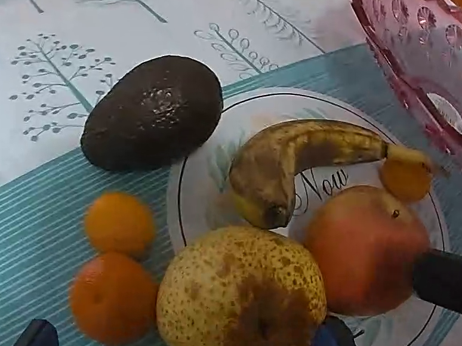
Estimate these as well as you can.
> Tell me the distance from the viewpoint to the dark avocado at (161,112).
17.7 cm
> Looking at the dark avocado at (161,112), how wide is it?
5.4 cm
